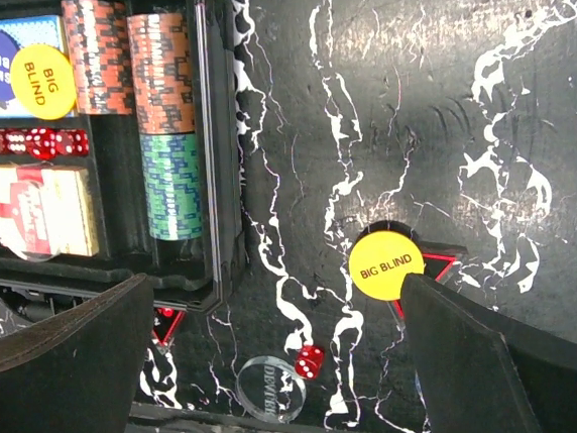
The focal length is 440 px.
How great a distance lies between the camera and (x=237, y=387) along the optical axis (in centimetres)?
36.2

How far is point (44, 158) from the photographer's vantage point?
32.4 centimetres

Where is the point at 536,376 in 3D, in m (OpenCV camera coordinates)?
(0.040, 0.026, 0.070)

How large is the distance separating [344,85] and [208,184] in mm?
105

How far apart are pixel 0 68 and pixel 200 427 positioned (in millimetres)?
335

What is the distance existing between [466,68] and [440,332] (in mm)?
193

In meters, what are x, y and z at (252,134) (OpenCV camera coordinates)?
(-0.024, -0.056, 0.299)

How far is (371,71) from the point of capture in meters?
0.27

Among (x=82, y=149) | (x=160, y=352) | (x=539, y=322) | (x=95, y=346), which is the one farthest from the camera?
(x=160, y=352)

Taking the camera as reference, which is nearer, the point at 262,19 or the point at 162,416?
the point at 262,19

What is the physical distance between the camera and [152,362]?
0.38m

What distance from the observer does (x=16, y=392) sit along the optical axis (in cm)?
7.0

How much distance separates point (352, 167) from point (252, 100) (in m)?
0.08

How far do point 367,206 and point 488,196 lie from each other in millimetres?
74

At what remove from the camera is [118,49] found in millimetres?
270

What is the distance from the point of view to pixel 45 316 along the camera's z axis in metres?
0.37

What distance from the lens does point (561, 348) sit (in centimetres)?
7.9

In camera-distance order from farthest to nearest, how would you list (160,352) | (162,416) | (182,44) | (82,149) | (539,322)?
1. (162,416)
2. (160,352)
3. (82,149)
4. (539,322)
5. (182,44)

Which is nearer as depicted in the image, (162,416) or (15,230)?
(15,230)

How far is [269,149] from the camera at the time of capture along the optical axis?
0.30m

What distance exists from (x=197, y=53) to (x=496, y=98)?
175 mm

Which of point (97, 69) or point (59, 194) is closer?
point (97, 69)

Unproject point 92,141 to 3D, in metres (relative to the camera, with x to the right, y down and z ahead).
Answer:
(-0.138, -0.052, 0.306)
